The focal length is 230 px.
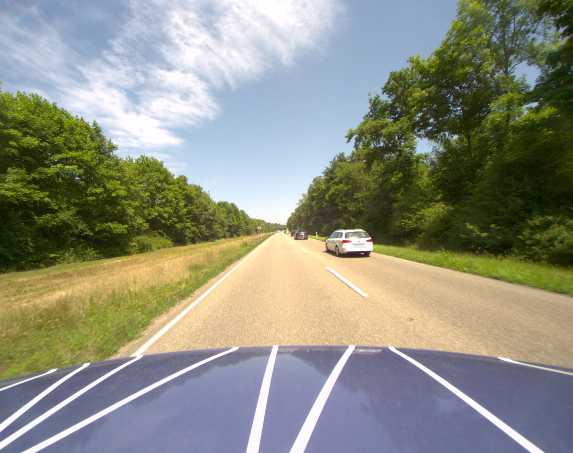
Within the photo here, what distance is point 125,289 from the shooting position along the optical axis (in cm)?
637

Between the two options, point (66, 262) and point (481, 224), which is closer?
point (481, 224)

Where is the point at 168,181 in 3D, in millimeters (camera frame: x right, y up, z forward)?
(-19026, 7199, 35415)

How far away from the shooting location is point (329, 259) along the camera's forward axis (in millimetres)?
12068

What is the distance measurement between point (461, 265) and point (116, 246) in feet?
90.0

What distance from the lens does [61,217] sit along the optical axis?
1659 centimetres

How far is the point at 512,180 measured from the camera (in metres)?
10.5

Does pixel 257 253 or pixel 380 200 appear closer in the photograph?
pixel 257 253

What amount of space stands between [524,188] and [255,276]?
39.6 feet

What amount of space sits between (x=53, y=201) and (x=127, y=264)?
344 inches

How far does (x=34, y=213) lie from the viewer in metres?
15.9

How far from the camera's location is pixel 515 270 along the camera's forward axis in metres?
6.81

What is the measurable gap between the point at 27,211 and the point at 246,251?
1619 centimetres

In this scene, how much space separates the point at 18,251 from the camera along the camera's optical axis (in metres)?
13.7

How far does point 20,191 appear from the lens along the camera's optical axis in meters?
12.8

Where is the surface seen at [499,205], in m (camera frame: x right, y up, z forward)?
(9.78, 0.95, 10.97)

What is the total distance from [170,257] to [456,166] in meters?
24.6

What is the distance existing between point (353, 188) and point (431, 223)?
63.0ft

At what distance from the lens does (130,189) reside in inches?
1131

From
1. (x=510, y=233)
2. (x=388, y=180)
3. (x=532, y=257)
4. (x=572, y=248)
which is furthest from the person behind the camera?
(x=388, y=180)

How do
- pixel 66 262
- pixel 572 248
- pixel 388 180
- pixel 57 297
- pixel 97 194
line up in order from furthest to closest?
pixel 388 180 → pixel 97 194 → pixel 66 262 → pixel 572 248 → pixel 57 297

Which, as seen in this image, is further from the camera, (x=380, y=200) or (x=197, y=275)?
(x=380, y=200)

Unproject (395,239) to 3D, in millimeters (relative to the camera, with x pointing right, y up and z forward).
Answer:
(9616, -1176, 20648)
